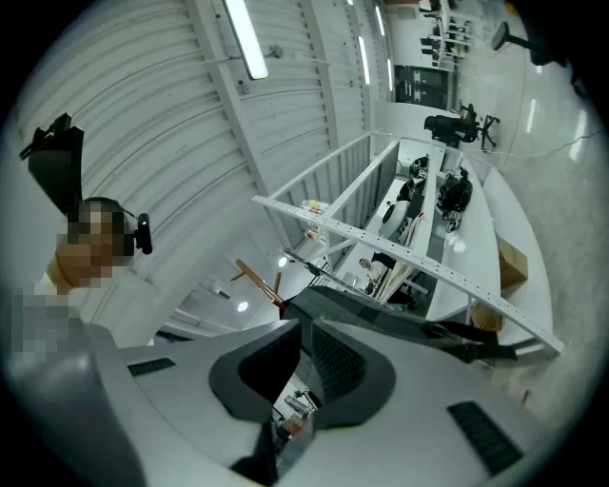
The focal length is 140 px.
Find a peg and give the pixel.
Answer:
[255, 281]

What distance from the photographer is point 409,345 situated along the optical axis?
54mm

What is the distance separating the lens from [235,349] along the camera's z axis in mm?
55

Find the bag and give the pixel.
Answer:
[389, 319]
